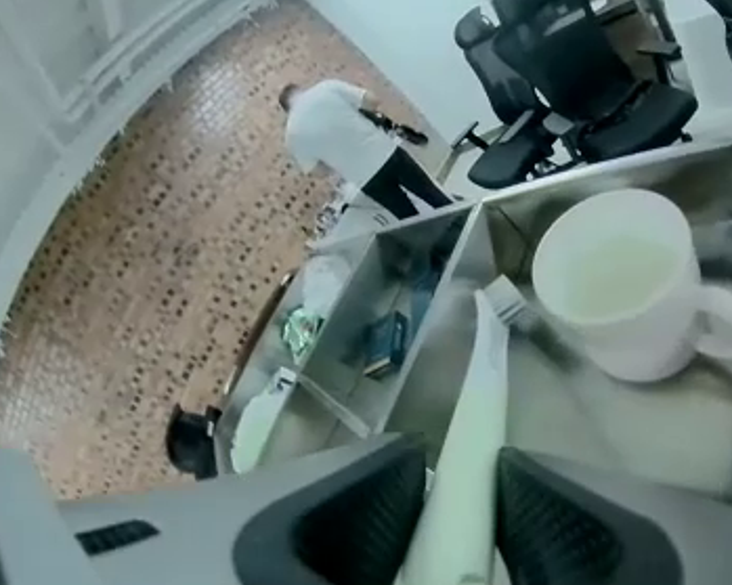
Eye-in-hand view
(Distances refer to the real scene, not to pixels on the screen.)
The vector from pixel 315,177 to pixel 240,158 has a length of 61 cm.
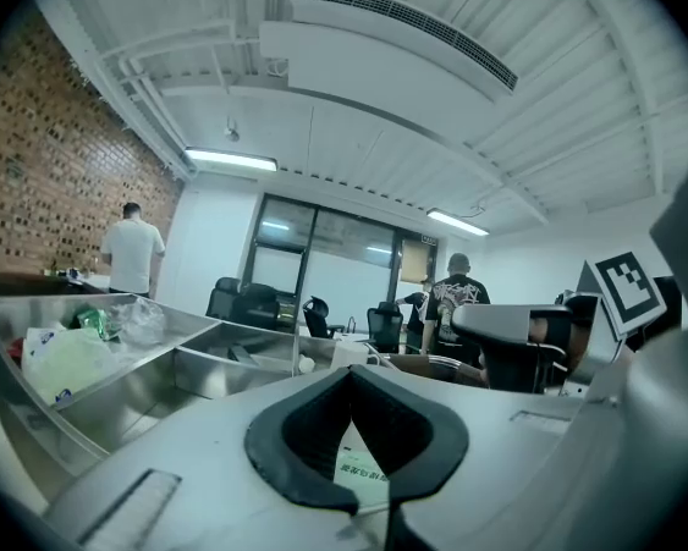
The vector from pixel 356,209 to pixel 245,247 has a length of 191 cm.
